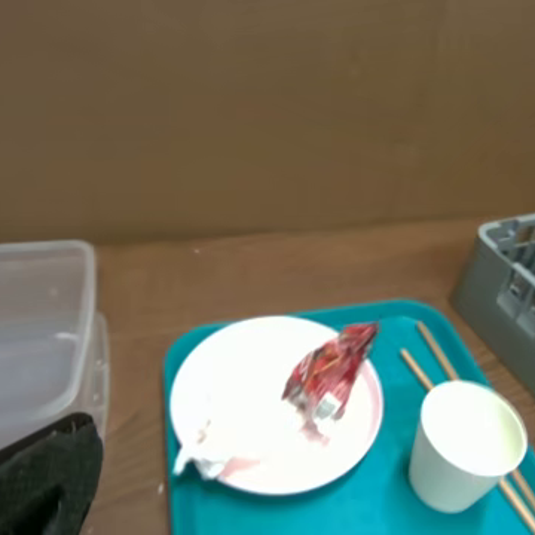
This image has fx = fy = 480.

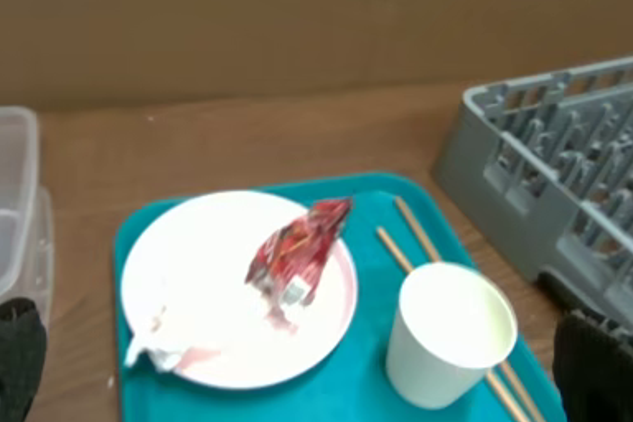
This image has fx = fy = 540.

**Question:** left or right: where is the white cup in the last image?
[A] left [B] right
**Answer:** B

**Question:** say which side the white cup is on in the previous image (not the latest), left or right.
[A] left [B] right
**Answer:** B

